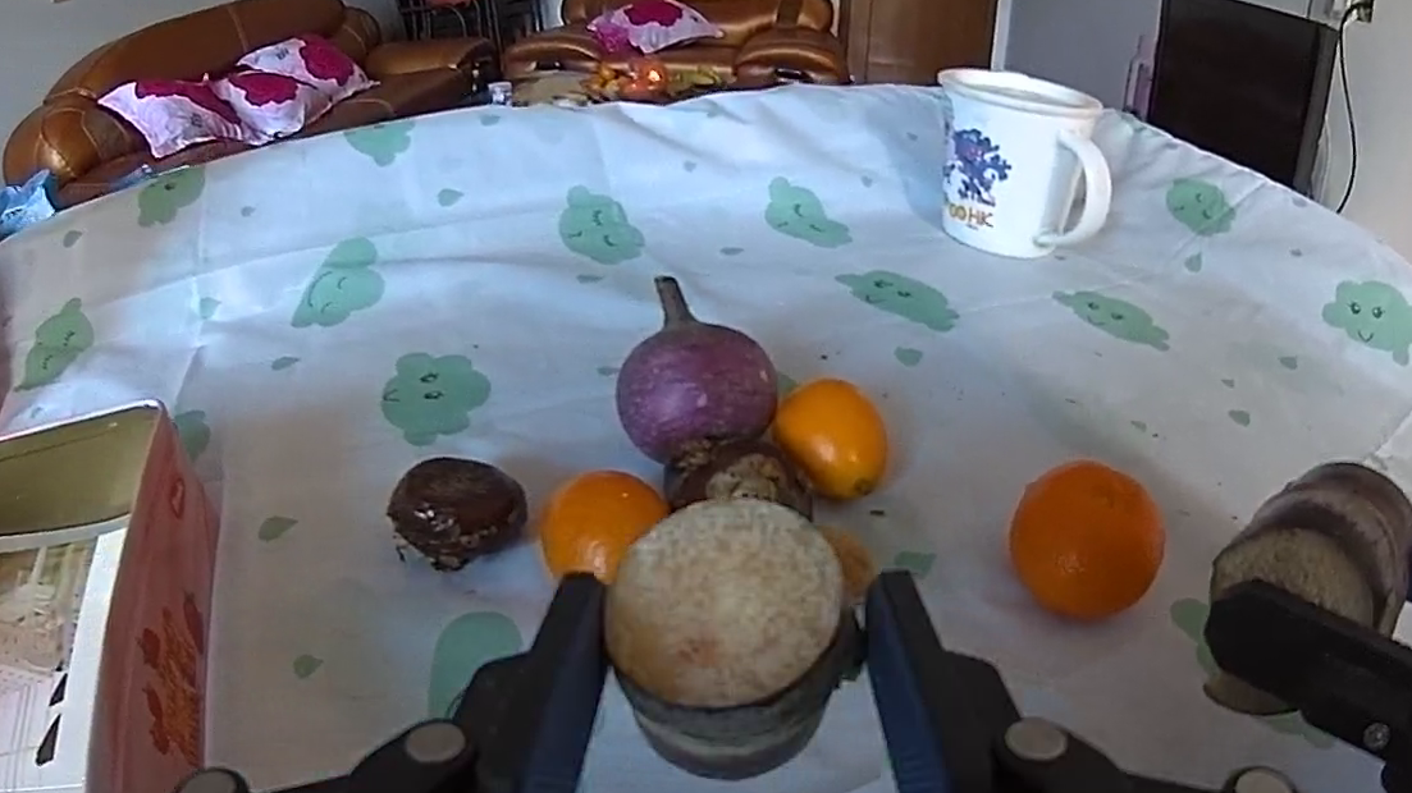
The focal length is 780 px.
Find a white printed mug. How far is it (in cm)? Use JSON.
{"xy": [1017, 152], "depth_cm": 39.4}
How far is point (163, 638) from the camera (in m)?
0.15
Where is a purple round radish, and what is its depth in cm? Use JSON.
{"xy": [690, 383], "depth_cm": 23.5}
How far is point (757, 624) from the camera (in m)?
0.11
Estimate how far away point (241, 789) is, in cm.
6.3
